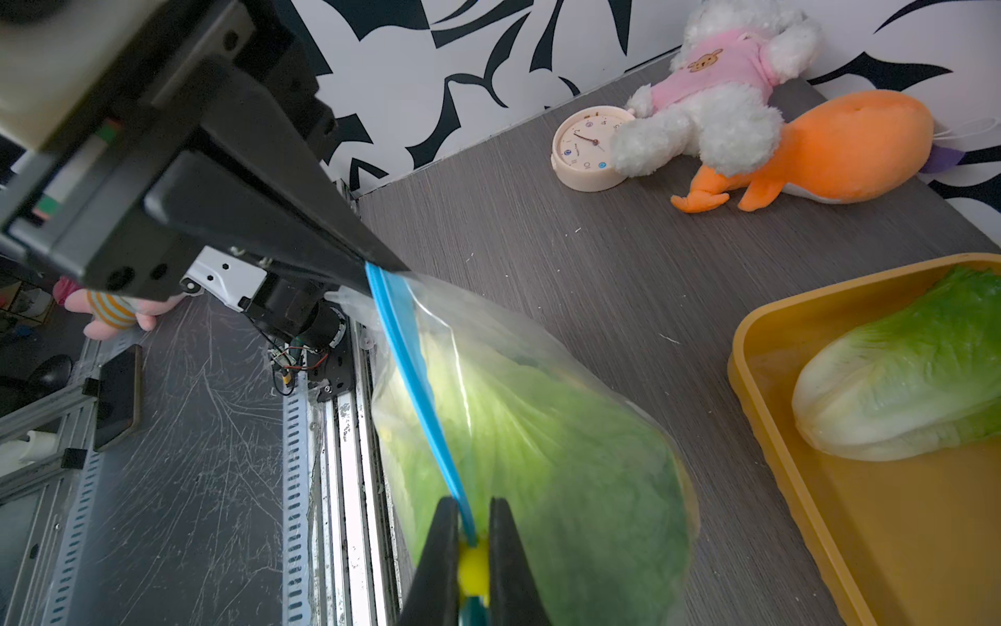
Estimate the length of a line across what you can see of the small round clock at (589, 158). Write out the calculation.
True size ≈ 13.3 cm
Endpoints: (585, 191), (596, 106)
Size in pixels = √((596 - 585)² + (191 - 106)²) = 86 px
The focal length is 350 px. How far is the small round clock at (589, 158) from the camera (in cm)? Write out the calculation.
Distance from the camera = focal length × true size / size in pixels = 350 × 13.3 / 86 = 54.1 cm
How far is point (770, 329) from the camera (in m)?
0.34
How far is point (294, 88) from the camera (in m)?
0.14
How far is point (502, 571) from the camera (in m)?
0.07
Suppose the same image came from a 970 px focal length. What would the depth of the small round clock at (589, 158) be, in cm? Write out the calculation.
Distance from the camera = focal length × true size / size in pixels = 970 × 13.3 / 86 = 150.0 cm
